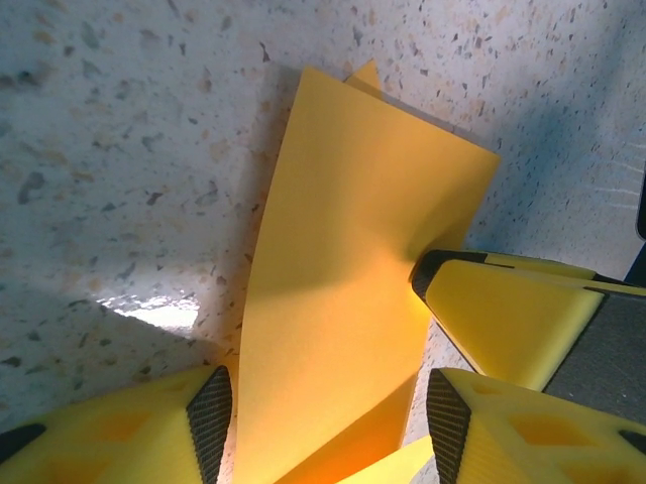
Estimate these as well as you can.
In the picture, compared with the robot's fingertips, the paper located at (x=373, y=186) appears higher.
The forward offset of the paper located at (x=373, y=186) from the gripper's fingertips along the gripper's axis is 0.03 m.
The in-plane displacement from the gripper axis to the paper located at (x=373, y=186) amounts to 0.01 m to the right and 0.04 m up.
